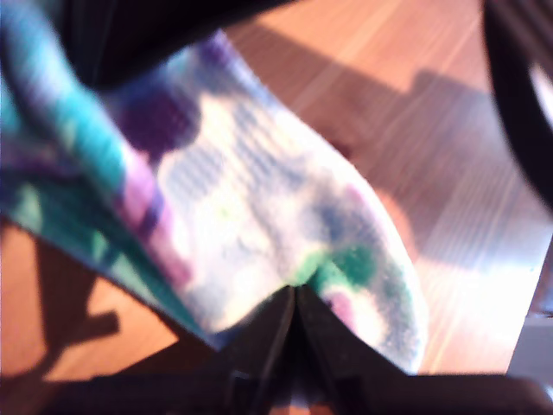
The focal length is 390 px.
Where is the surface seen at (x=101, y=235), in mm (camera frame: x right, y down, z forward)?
(-52, 6, 110)

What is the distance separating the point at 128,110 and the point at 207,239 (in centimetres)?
4.5

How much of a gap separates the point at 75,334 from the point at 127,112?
0.066m

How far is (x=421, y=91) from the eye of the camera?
208 millimetres

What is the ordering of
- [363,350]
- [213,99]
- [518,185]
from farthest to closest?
[518,185]
[213,99]
[363,350]

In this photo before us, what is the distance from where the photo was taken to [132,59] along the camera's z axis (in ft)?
0.322

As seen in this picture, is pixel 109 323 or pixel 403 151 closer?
pixel 109 323

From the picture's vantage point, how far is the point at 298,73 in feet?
0.543

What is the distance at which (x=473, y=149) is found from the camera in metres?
0.225

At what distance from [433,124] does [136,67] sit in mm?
160

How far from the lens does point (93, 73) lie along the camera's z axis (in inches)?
3.91

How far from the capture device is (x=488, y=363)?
0.205 meters

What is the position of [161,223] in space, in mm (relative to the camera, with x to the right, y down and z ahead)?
(-35, 2, 110)

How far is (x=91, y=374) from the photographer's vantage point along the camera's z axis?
0.366ft

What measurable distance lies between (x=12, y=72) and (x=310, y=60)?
0.364 ft

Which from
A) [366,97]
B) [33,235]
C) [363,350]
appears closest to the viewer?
[363,350]

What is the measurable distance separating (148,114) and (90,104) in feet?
0.063

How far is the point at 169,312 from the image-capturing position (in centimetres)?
12.1

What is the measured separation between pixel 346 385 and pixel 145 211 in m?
0.071

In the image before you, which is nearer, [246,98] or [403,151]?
[246,98]

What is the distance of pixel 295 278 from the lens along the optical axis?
12.9 centimetres

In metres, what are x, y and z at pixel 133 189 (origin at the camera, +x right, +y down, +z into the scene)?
(-0.041, -0.007, 0.105)

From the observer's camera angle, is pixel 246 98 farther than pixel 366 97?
No
